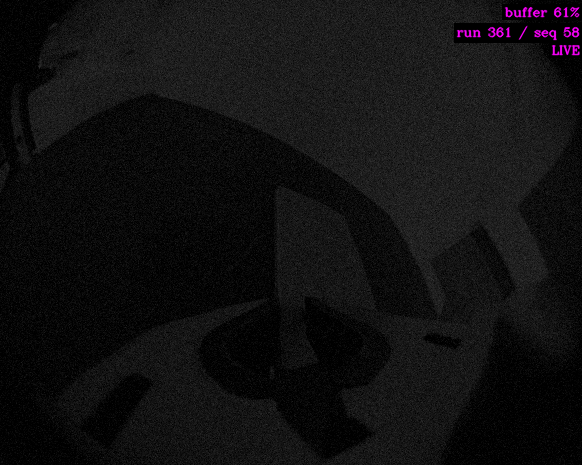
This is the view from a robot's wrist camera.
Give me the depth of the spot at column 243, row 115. 320 mm.
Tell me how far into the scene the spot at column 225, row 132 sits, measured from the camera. 239 mm.
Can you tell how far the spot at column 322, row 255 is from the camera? 160 mm.
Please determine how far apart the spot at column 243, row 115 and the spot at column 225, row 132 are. 152 mm.
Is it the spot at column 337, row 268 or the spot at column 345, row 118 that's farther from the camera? The spot at column 345, row 118.
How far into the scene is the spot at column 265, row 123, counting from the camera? 347 mm.
